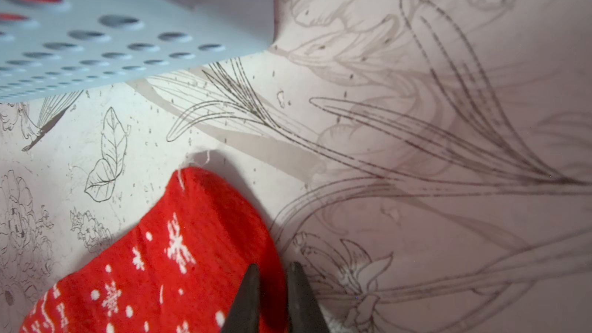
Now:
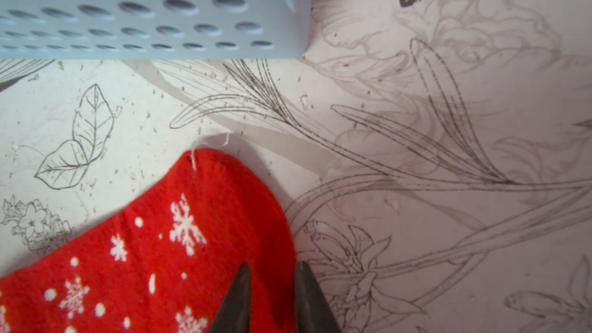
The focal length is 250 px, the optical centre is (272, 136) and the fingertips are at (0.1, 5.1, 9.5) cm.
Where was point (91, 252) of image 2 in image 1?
[119, 261]
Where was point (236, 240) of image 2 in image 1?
[220, 261]
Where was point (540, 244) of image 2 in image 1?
out of view
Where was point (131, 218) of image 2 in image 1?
[143, 232]
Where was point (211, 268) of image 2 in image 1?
[201, 287]
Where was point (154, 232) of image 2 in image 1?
[160, 246]
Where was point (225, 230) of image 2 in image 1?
[209, 251]
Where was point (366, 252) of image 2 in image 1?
[363, 271]
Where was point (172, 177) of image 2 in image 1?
[167, 196]
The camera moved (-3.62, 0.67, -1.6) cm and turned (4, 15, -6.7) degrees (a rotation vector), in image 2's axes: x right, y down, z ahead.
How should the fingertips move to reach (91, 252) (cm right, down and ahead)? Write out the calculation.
Match in image 1: (119, 261)
Lens distortion: small
With the camera's turn undone = (119, 261) rotated by (-4, -15, 6.7) degrees = (-22, 290)
Parallax in x = -22 - 91 = -113 px
Pixels from centre = -22 - 272 = -294 px
Depth = (focal length × move right - pixels from centre × move ahead) / parallax = (250 × (-3.62) - (-294) × (-1.6)) / (-113) = (-905 - 470.4) / (-113) = -1375.4 / (-113) = 12.2 cm
Right of the camera ≈ -8.9 cm
Down from the camera ≈ 5.3 cm
Offset = (right, down, depth) - fingertips = (-8.9, 5.3, 12.2) - (0.1, 5.1, 9.5) = (-9.0, 0.2, 2.7) cm
If I closed now, would that point be between the fingertips? no
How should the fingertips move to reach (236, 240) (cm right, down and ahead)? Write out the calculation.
Match in image 1: (220, 261)
Lens distortion: small
With the camera's turn undone = (220, 261) rotated by (-4, -15, 6.7) degrees = (124, 287)
Parallax in x = 124 - 236 = -112 px
Pixels from centre = 124 - 272 = -148 px
Depth = (focal length × move right - pixels from centre × move ahead) / parallax = (250 × (-3.62) - (-148) × (-1.6)) / (-112) = (-905 - 236.8) / (-112) = -1141.8 / (-112) = 10.2 cm
Right of the camera ≈ -1.4 cm
Down from the camera ≈ 4.0 cm
Offset = (right, down, depth) - fingertips = (-1.4, 4.0, 10.2) - (0.1, 5.1, 9.5) = (-1.5, -1.1, 0.7) cm
If I closed now, would that point be between the fingertips? maybe
